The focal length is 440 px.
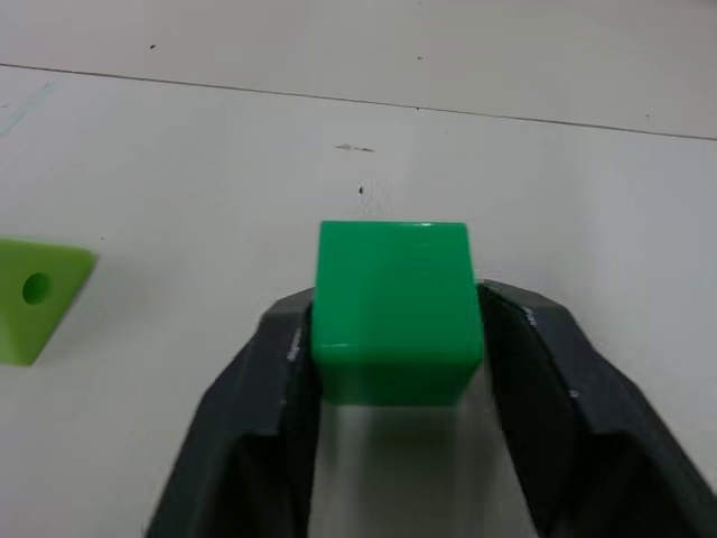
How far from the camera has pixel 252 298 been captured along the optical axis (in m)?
0.109

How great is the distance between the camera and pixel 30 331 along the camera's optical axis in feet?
0.334

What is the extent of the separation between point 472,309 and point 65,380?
0.305ft

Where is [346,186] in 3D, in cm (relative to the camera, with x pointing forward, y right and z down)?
(12.9, -0.4, -2.3)

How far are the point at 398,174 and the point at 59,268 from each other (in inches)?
3.65

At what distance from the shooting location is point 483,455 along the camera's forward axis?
87mm

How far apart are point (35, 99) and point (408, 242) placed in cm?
16.0

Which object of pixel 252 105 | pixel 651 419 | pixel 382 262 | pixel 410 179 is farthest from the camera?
pixel 252 105

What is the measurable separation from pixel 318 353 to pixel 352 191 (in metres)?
0.067

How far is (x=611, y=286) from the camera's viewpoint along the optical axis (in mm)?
108

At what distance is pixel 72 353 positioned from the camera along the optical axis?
0.104m

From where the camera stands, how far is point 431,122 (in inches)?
5.67

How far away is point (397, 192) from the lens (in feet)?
0.417

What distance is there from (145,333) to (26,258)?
0.030 metres

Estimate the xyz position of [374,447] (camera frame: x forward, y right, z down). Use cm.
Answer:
(8.9, 0.3, 3.7)

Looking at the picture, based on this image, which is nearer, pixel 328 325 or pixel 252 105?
pixel 328 325

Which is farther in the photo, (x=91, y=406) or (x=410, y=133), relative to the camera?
(x=410, y=133)

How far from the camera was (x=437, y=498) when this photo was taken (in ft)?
0.274

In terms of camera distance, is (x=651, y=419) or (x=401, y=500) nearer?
(x=651, y=419)

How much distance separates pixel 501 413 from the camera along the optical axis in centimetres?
8.6

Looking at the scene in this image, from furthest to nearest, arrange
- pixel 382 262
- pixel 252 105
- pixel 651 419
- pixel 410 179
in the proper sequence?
pixel 252 105 → pixel 410 179 → pixel 382 262 → pixel 651 419

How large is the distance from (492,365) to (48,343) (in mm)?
104

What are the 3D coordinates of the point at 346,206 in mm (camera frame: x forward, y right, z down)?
(124, -3, -17)
